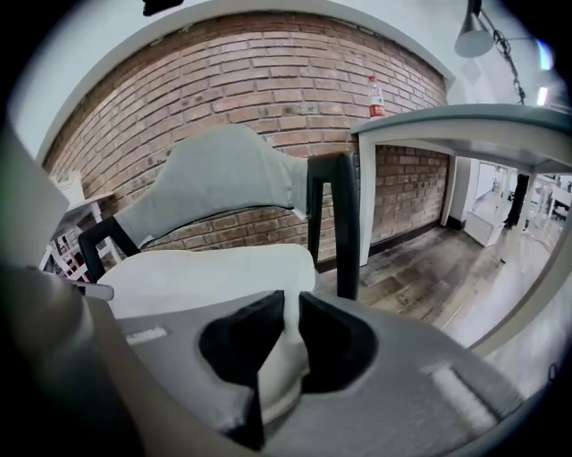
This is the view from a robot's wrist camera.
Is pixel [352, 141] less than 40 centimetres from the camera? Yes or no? no
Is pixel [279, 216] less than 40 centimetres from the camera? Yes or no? no
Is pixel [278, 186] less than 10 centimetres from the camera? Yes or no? no
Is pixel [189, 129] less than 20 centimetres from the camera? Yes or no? no
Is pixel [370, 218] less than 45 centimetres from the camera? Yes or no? no
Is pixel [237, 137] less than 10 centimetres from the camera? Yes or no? no
